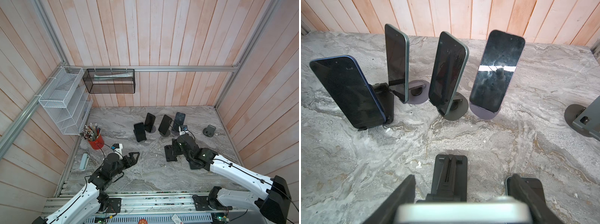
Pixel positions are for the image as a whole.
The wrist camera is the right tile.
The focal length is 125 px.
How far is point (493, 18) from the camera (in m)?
0.45
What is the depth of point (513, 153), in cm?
28.3
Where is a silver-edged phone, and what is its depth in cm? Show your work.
Position in the image: (462, 210)
Edge pixels: (397, 210), (529, 210)
Size in pixels = 529 − 397 = 132 px
Physical size ≈ 6.7 cm
Distance = focal length × physical size ÷ size in pixels = 125 × 6.7 ÷ 132 = 6.3 cm
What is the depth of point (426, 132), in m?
0.31
